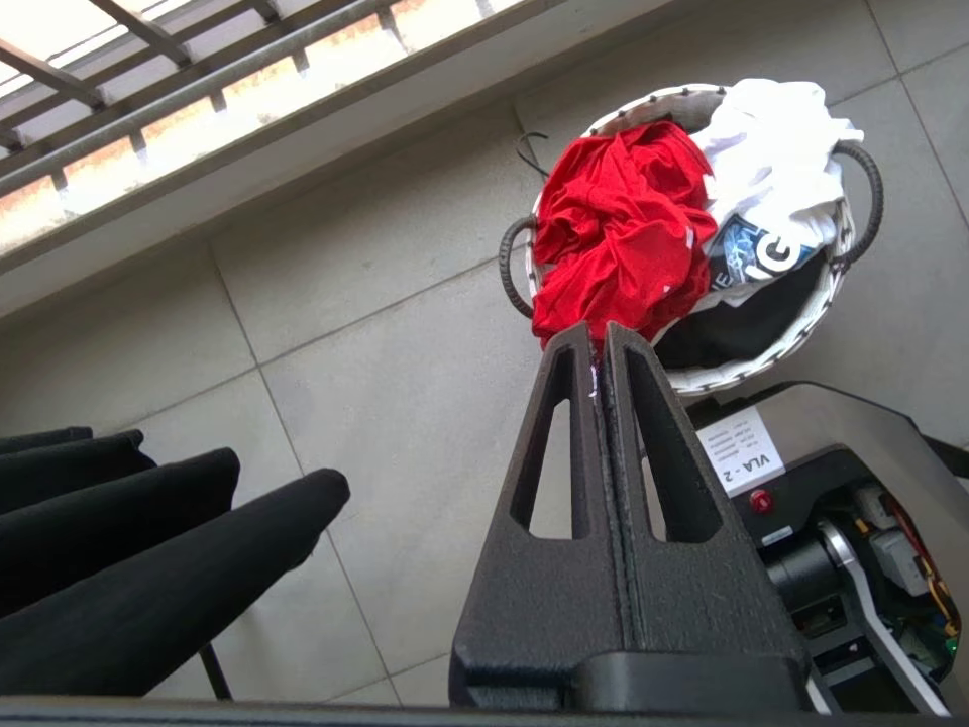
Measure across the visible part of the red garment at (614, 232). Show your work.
Physical size: about 21.1 cm
Edge pixels: (535, 238), (715, 226)
Apparent size = sqrt((715 - 535)^2 + (238 - 226)^2) = 180 px
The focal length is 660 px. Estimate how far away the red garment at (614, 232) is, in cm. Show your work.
Depth = focal length * physical size / apparent size = 660 * 21.1 / 180 = 77.4 cm
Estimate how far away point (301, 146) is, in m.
1.050
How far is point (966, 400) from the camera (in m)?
1.097
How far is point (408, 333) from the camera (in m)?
1.222
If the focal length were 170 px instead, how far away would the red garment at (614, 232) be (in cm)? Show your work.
Depth = focal length * physical size / apparent size = 170 * 21.1 / 180 = 19.9 cm
